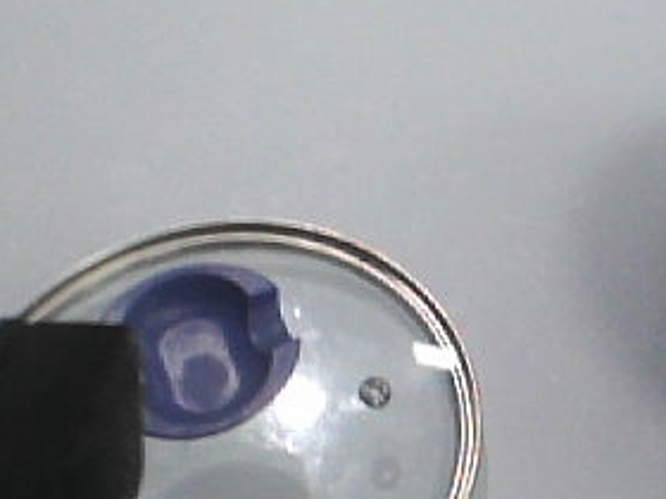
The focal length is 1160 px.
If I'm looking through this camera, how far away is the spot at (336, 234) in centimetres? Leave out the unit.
44.6
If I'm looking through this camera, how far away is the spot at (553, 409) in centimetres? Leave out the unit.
39.8
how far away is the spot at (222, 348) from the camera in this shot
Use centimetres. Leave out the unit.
36.3
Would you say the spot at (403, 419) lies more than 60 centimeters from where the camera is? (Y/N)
N
